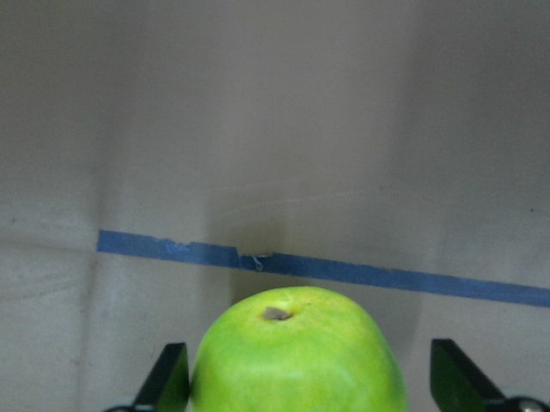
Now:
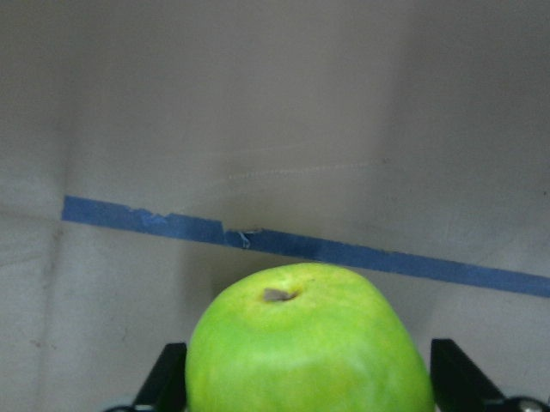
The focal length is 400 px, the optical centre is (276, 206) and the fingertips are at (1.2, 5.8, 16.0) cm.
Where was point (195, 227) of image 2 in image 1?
[213, 253]
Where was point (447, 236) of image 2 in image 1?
[442, 253]
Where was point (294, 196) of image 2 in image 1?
[300, 223]
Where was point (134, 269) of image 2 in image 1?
[160, 293]
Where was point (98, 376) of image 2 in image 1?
[130, 390]
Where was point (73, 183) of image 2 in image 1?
[106, 219]
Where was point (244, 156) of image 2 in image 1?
[254, 189]
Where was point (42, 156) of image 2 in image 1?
[79, 197]
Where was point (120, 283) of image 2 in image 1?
[148, 306]
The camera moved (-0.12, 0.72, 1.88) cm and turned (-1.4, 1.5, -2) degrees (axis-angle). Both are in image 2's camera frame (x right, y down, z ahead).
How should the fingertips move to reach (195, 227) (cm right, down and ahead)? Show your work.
Match in image 1: (213, 253)
Lens distortion: small
Corrected for the turn = (213, 253) rotated by (1.4, -1.5, 2) degrees = (201, 241)
Shift in y = 241 - 227 = 14 px
Pixels from centre = 241 - 206 = 35 px
Depth = (focal length * move down - pixels from centre * move ahead) / shift = (400 * 0.72 - 35 * 1.88) / 14 = (288 - 65.8) / 14 = 222.2 / 14 = 15.9 cm
Right of the camera = (x - centre x) * depth / focal length = (195 - 276) * 15.9 / 400 = -3.2 cm
Down from the camera = (y - centre y) * depth / focal length = (227 - 206) * 15.9 / 400 = 0.8 cm
From the fingertips = (right, down, depth) - fingertips = (-3.2, 0.8, 15.9) - (1.2, 5.8, 16.0) = (-4.4, -5.0, -0.1) cm
Is that point where the fingertips would close? no
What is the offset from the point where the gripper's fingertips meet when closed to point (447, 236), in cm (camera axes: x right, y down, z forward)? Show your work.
Match in image 1: (442, 253)
Lens distortion: small
Corrected for the turn = (442, 253) rotated by (1.4, -1.5, 2) degrees = (428, 248)
Shift in x = 428 - 447 = -19 px
Pixels from centre = 428 - 276 = 152 px
Depth = (focal length * move right - pixels from centre * move ahead) / shift = (400 * (-0.12) - 152 * 1.88) / (-19) = (-48 - 285.76) / (-19) = -333.76 / (-19) = 17.6 cm
Right of the camera = (x - centre x) * depth / focal length = (447 - 276) * 17.6 / 400 = 7.5 cm
Down from the camera = (y - centre y) * depth / focal length = (236 - 206) * 17.6 / 400 = 1.3 cm
From the fingertips = (right, down, depth) - fingertips = (7.5, 1.3, 17.6) - (1.2, 5.8, 16.0) = (6.3, -4.5, 1.6) cm
Is that point where the fingertips would close? no
